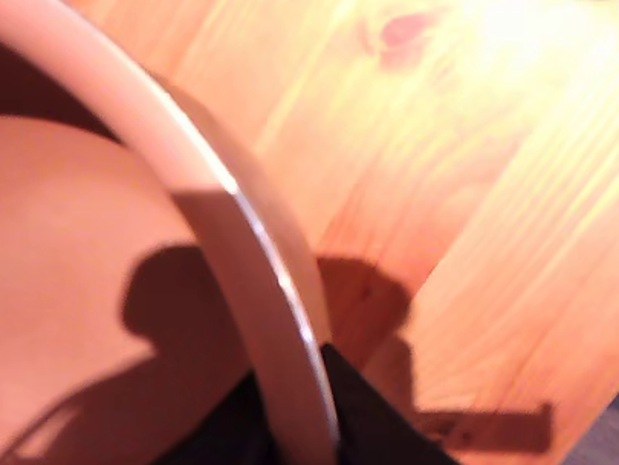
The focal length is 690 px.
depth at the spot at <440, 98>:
0.236m
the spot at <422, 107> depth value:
0.237m
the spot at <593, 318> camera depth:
0.241m
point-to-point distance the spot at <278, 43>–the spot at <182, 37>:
0.035m
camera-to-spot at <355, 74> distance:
0.238m
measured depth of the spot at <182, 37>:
0.244m
